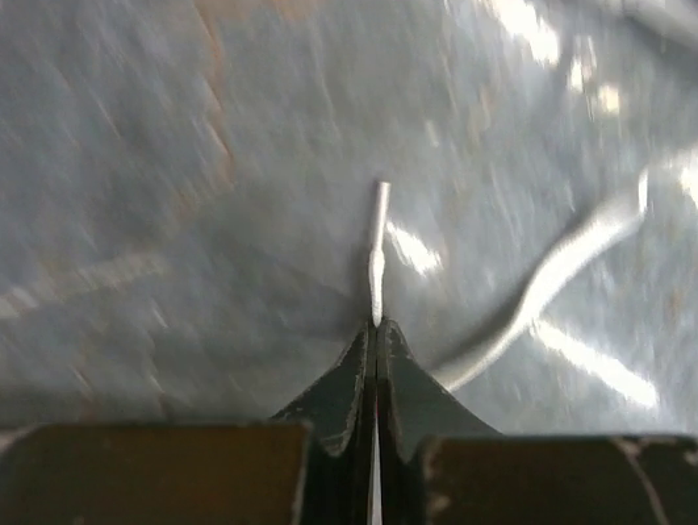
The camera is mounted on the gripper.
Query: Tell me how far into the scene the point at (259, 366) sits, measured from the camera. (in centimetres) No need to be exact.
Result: 15
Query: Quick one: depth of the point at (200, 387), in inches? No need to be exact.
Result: 6
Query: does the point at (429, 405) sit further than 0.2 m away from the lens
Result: no
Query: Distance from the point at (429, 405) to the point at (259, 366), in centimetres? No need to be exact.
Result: 8
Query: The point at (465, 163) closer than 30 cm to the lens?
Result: yes
